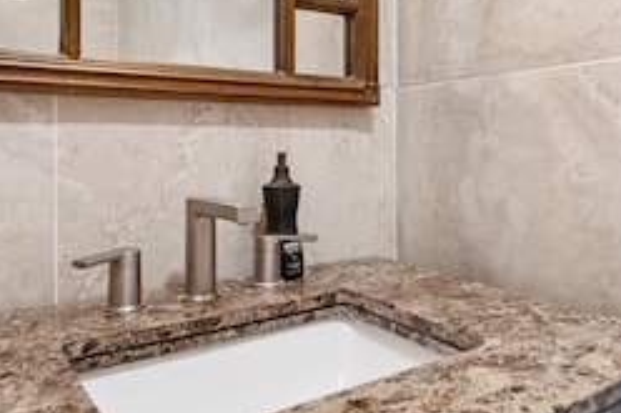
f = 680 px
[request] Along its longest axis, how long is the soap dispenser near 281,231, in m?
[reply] Approximately 0.163 metres.
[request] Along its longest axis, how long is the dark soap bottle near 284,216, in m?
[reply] Approximately 0.159 metres.
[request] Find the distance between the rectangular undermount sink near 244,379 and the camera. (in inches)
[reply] Close to 28.4 inches.
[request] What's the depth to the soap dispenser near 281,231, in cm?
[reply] Around 85.6 centimetres.
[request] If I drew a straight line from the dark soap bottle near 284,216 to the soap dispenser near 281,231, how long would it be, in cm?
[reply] That's roughly 1.9 centimetres.
